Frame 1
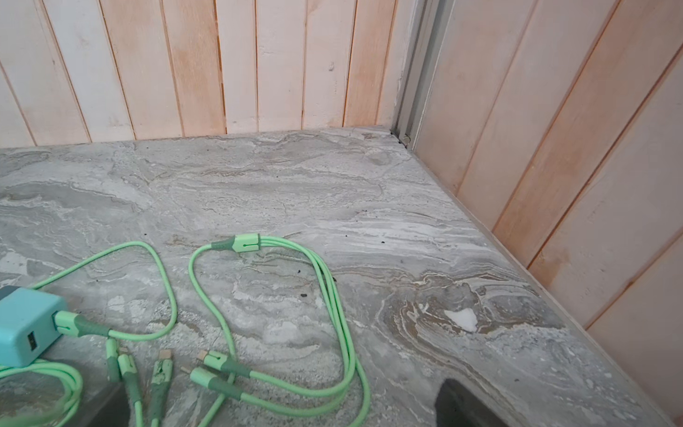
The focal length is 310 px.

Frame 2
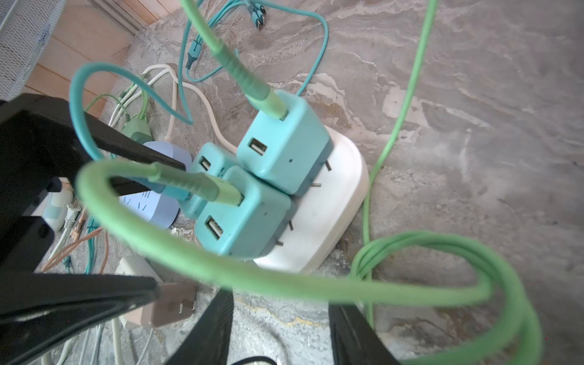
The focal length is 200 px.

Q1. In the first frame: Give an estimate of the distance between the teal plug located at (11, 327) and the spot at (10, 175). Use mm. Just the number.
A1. 265

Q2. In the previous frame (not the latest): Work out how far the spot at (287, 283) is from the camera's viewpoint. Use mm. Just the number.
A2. 244

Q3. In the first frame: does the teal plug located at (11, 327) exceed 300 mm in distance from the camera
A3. No.

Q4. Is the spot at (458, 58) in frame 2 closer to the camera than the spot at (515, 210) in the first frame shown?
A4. Yes.

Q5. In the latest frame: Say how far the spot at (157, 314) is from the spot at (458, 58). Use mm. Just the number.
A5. 279

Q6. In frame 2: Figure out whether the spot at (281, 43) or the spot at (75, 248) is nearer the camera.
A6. spot at (281, 43)

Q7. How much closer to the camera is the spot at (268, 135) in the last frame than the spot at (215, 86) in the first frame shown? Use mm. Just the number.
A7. 329

